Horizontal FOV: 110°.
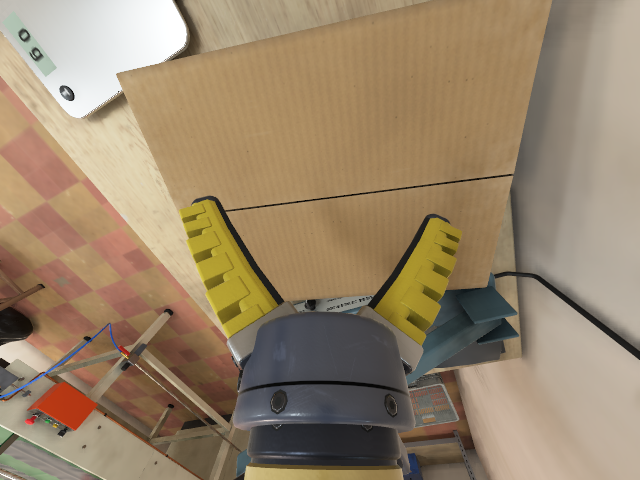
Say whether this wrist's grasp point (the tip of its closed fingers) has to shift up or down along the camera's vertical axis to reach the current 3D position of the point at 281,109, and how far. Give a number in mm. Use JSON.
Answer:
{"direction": "up", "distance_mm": 106}

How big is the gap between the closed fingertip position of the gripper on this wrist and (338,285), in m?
0.17

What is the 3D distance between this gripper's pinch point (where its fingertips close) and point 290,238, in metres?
0.14

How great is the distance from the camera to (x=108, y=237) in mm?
1494

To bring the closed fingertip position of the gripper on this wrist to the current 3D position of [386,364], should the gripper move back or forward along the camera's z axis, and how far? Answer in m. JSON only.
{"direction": "back", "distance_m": 0.065}

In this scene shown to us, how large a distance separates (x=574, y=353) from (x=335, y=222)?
0.42 m

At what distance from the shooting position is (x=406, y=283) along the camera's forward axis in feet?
0.28

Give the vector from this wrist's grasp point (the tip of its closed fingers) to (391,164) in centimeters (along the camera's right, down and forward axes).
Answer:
(6.5, -6.2, 8.8)

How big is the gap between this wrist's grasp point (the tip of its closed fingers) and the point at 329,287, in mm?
175

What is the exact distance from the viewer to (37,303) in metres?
1.84

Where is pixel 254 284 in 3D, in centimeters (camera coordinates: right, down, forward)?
(-2.3, 1.6, 8.0)

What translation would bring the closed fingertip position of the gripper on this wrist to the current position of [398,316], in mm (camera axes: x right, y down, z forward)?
(25, 35, -46)

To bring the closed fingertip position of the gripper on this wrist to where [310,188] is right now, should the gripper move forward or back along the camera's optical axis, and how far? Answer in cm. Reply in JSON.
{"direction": "forward", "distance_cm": 10.4}

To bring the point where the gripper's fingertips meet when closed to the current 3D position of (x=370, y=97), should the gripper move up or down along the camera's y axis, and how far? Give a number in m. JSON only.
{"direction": "up", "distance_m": 0.110}

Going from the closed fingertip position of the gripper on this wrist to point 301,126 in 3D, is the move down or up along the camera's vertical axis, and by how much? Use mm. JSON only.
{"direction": "up", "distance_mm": 93}

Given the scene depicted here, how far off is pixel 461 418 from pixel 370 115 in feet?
9.88

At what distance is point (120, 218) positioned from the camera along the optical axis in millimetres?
1420

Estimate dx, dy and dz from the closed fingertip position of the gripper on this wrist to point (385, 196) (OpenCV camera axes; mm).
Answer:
(64, -35, 103)

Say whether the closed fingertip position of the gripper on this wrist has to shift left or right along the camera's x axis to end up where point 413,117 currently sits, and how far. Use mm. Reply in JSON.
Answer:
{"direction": "right", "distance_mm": 78}

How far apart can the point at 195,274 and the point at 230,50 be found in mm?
396
